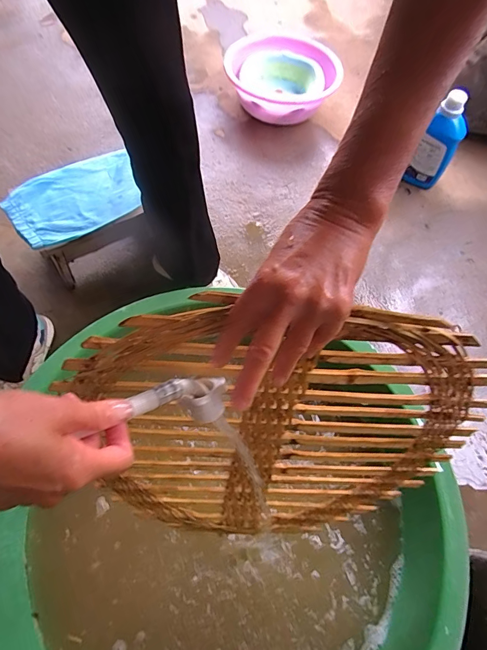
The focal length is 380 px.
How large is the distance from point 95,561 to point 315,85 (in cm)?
147.3

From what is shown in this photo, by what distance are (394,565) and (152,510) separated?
42.3cm

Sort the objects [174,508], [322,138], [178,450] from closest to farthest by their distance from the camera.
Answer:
[178,450] → [174,508] → [322,138]

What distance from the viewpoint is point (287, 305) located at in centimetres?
26.2

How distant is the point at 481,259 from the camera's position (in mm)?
1115

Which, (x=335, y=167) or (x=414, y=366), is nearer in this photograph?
(x=335, y=167)

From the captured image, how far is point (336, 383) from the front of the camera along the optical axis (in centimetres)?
37.9

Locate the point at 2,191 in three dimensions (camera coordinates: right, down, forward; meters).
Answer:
(-0.686, -0.378, 1.089)

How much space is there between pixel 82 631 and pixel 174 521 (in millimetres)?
216

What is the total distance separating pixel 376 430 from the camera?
45.7cm

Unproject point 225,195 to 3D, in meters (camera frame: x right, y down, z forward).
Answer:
(-0.055, -0.383, 1.135)

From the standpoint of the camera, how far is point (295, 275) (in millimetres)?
263

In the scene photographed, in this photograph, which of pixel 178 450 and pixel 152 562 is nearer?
pixel 178 450

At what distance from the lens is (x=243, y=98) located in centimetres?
125.7

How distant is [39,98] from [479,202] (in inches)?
58.74

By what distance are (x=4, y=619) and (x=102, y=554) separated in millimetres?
139

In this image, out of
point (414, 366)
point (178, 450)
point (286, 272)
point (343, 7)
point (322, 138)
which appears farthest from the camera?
point (343, 7)

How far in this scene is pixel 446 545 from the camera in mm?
603

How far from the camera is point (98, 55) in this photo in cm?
50.0

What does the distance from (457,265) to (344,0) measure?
1513mm

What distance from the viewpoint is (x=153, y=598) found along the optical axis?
600mm

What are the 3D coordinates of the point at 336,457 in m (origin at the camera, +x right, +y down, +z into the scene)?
(0.119, 0.170, 0.493)

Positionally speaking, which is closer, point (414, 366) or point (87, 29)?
point (414, 366)
